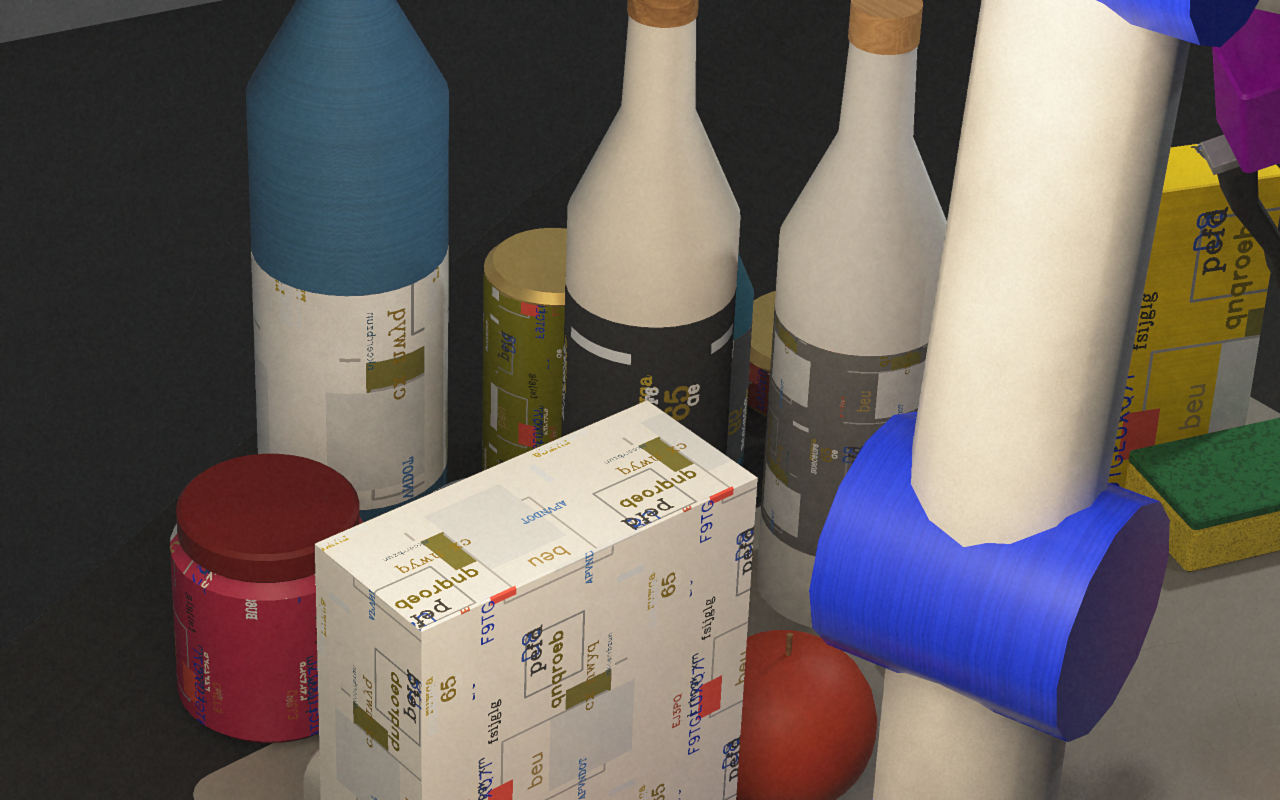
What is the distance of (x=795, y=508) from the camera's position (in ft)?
4.931

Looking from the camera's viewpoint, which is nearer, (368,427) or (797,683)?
(797,683)

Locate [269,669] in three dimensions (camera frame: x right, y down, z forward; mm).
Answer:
(-157, 114, 1421)

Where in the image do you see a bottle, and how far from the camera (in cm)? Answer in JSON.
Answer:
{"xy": [652, 247], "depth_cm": 144.0}

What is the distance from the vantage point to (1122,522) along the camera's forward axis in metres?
1.189

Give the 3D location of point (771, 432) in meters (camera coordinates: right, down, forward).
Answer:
(0.059, 0.015, 1.502)

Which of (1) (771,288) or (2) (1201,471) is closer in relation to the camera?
(2) (1201,471)

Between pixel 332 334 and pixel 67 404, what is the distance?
182.2 centimetres

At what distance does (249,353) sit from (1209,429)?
1.834 meters

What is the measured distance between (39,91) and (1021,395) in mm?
2746

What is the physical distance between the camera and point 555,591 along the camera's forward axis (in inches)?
47.92

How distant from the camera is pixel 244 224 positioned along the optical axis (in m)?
3.541

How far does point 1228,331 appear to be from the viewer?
1.595m

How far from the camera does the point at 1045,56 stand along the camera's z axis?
1107 millimetres

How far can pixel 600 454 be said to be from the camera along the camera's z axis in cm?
127.2

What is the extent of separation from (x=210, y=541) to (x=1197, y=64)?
0.834 m

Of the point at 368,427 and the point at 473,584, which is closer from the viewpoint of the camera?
the point at 473,584

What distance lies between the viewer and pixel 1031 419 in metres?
1.166
